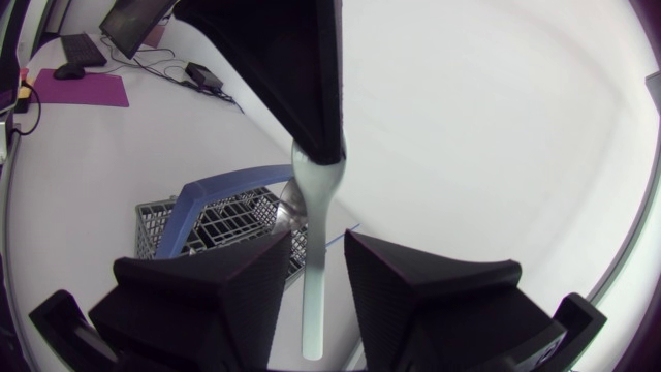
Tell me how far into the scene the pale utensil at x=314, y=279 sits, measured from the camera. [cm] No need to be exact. about 10 cm
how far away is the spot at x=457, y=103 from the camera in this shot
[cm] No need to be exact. about 63 cm
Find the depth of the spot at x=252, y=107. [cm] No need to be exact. about 100 cm
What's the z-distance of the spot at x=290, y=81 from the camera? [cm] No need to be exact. about 7 cm
